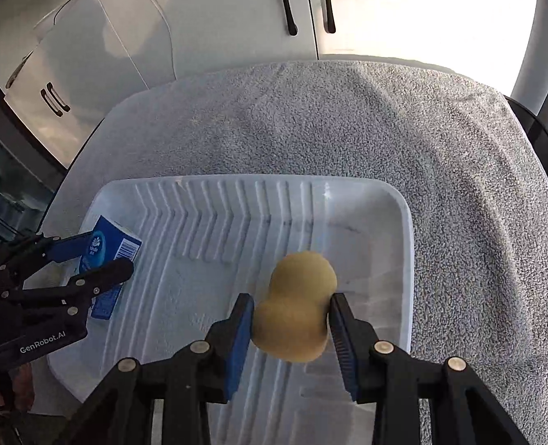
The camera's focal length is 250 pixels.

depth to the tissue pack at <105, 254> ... 160 millimeters
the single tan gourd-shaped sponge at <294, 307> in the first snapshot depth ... 102 millimeters
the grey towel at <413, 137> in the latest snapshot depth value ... 192 millimeters
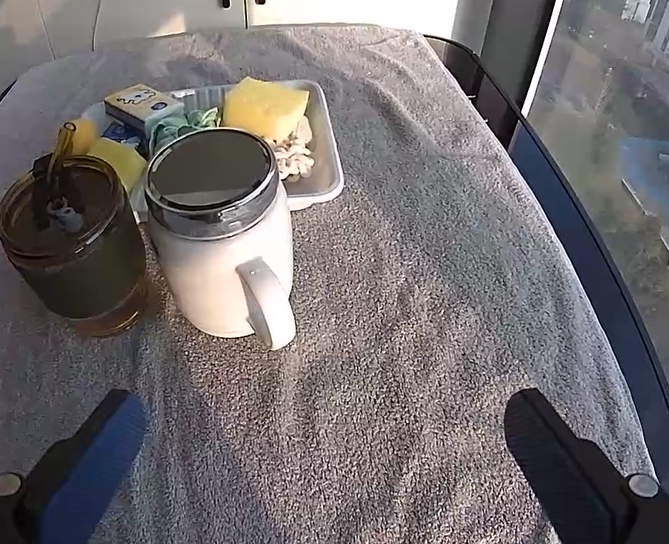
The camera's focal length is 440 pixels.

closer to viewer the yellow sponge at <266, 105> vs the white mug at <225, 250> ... The white mug
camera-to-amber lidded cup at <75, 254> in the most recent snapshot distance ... 214 millimeters
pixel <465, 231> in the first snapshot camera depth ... 143 millimeters
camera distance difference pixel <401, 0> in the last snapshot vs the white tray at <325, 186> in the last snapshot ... 320 millimeters
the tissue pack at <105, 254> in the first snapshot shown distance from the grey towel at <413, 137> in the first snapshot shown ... 273 millimeters
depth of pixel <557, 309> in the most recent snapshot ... 321 millimeters
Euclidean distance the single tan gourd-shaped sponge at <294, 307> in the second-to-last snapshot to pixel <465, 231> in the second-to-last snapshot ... 139 millimeters
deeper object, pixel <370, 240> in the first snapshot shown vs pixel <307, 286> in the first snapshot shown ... Pixel <370, 240> in the first snapshot shown
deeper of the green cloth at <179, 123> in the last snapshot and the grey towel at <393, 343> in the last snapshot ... The green cloth
